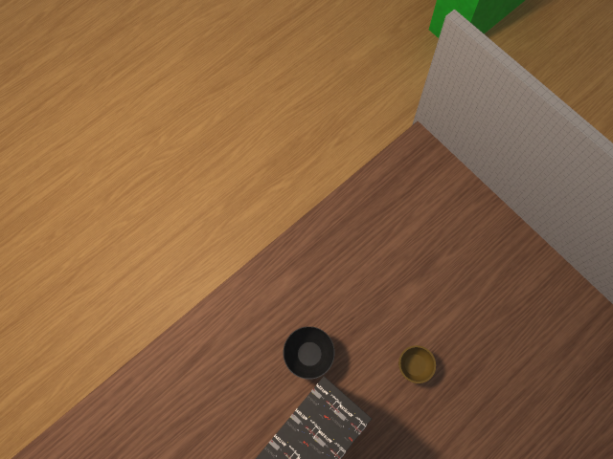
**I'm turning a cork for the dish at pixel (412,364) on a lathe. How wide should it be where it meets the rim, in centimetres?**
6.4

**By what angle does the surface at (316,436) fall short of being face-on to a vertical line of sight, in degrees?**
0

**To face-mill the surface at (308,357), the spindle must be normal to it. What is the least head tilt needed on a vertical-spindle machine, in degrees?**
0

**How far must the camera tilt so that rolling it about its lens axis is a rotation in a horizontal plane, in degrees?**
17

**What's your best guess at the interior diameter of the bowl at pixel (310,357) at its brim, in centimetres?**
9.6

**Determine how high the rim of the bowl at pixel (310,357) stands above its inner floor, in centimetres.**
4.2

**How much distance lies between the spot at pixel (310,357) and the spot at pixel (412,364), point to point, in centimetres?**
20.0

